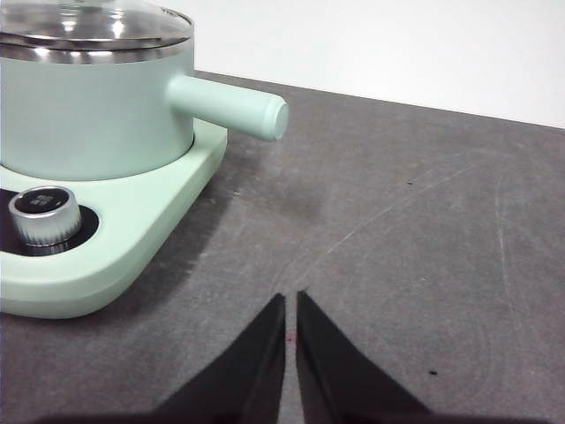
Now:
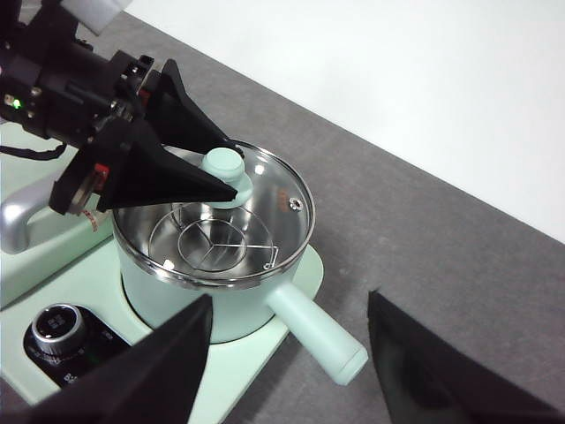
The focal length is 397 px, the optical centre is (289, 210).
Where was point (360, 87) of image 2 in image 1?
[211, 23]
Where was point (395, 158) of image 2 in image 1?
[266, 83]
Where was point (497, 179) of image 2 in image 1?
[357, 70]
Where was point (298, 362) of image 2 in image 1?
[231, 212]
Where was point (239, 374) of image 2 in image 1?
[164, 189]
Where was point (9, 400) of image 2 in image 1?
out of view
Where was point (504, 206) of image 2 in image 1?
[371, 93]
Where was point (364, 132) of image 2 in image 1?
[230, 69]
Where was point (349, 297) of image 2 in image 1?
[262, 164]
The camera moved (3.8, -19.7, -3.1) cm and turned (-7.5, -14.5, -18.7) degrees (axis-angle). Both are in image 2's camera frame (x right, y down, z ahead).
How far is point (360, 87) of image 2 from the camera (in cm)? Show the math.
In image 1: (211, 23)
Lens distortion: small
Without the rotation = (211, 23) rotated by (7.5, 14.5, 18.7) degrees = (387, -45)
Parallax in y = -45 - 87 = -132 px
Pixels from centre = -45 - 210 = -255 px
Depth = (focal length * move down - pixels from centre * move ahead) / parallax = (397 * (-19.7) - (-255) * (-3.1)) / (-132) = (-7820.9 - 790.5) / (-132) = -8611.4 / (-132) = 65.2 cm
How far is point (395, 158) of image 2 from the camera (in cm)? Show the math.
In image 1: (266, 83)
Lens distortion: small
Without the rotation = (266, 83) rotated by (7.5, 14.5, 18.7) degrees = (422, 35)
Parallax in y = 35 - 158 = -123 px
Pixels from centre = 35 - 210 = -175 px
Depth = (focal length * move down - pixels from centre * move ahead) / parallax = (397 * (-19.7) - (-175) * (-3.1)) / (-123) = (-7820.9 - 542.5) / (-123) = -8363.4 / (-123) = 68.0 cm
